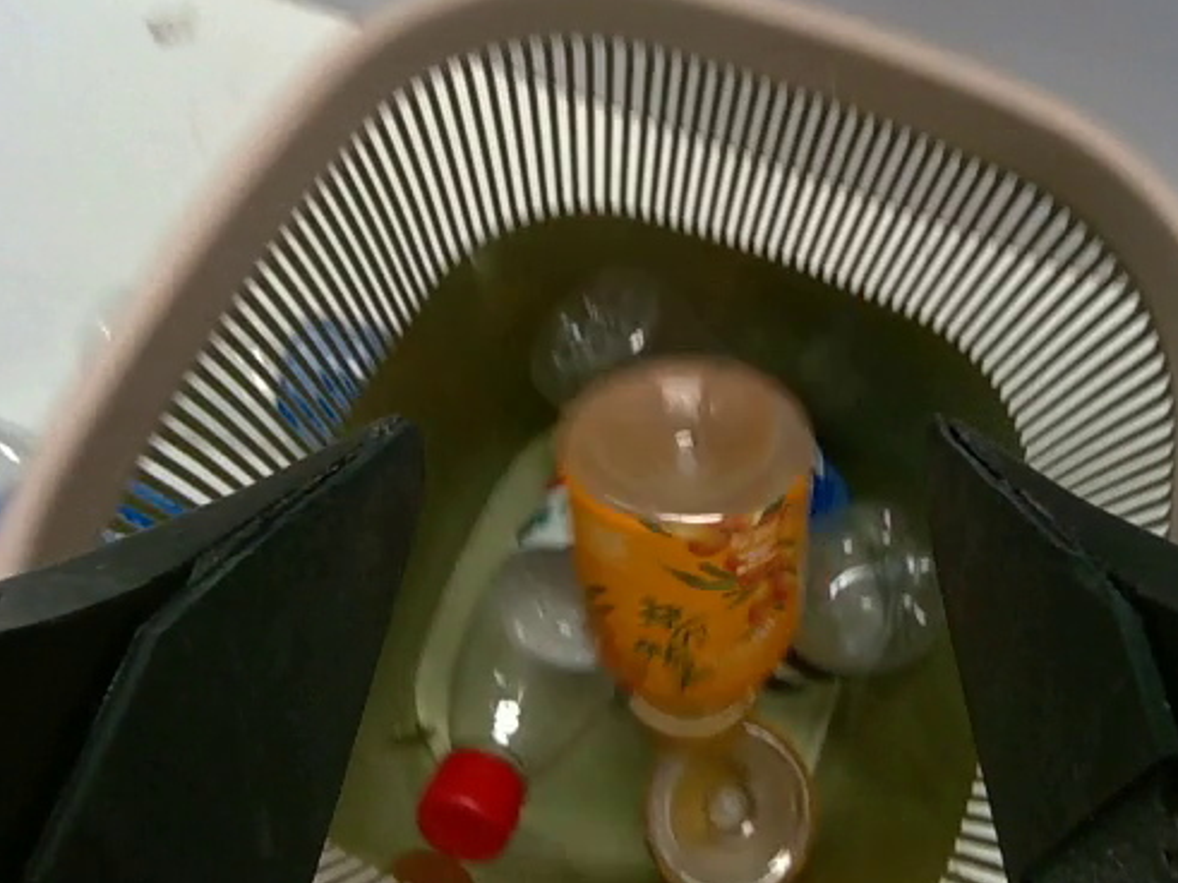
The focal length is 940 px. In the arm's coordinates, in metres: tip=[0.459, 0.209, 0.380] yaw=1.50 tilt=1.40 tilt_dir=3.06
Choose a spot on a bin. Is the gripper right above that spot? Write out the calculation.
Bin: at (893, 226)
Where the gripper would land: (639, 722)
Gap right in the image ≈ 0.074 m
Gap up in the image ≈ 0.122 m
Image right, in the arm's axes = (cos(yaw), sin(yaw)) = (cos(1.50), sin(1.50)) = (0.071, 0.997)
Image up, in the arm's axes = (-sin(yaw), cos(yaw)) = (-0.997, 0.071)
Move = gap right × image right + gap up × image up = 0.074 × (0.071, 0.997) + 0.122 × (-0.997, 0.071) = (-0.116, 0.082) m
New position = tip + move = (0.459, 0.209) + (-0.116, 0.082) = (0.343, 0.291) m
Distance to move = √((-0.116)² + 0.082²) = 0.142 m
Lined up (within 0.02 m)? 0.142 ≥ 0.02, so no
